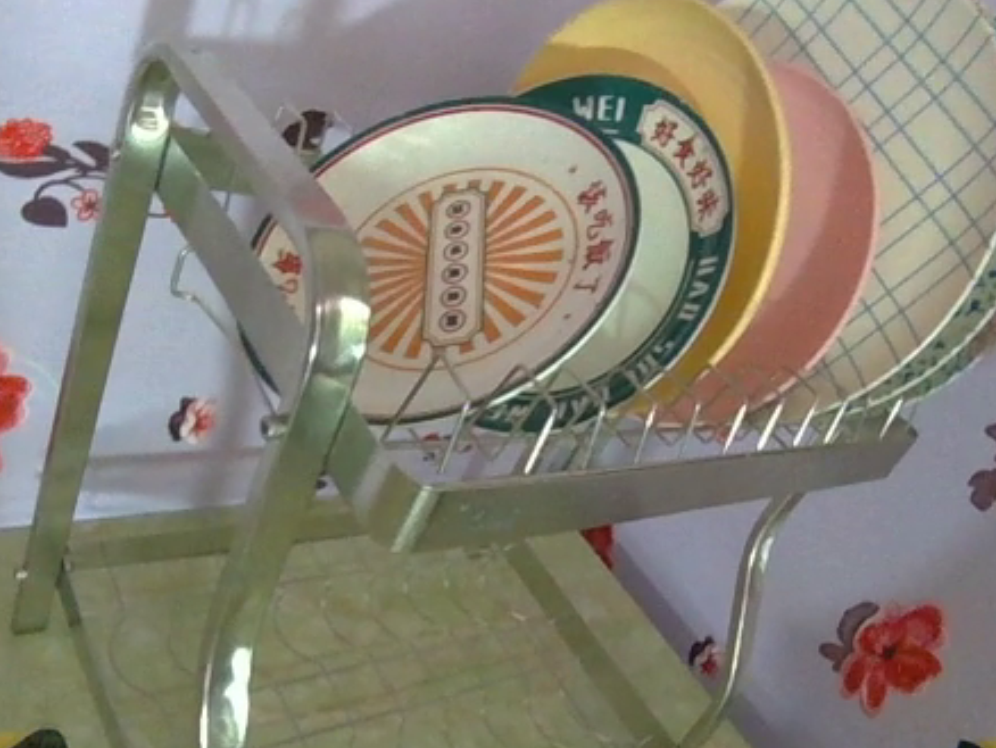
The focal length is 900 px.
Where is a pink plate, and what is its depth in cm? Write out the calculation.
Pixel: (824, 264)
Opposite edges: (751, 402), (839, 99)
Apparent span = √((839 - 751)² + (402 - 99)²) = 316 px
Physical span ≈ 15.2 cm
Distance from the camera = focal length · physical span / apparent span = 900 · 15.2 / 316 = 43.3 cm
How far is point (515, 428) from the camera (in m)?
0.360
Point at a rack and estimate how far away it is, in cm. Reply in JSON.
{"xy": [430, 717], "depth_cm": 67.3}
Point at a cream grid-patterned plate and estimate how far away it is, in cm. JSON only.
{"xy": [894, 37], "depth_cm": 44.4}
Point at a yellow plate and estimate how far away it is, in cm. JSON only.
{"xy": [667, 37], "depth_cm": 40.8}
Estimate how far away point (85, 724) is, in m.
0.556
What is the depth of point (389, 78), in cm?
57.2
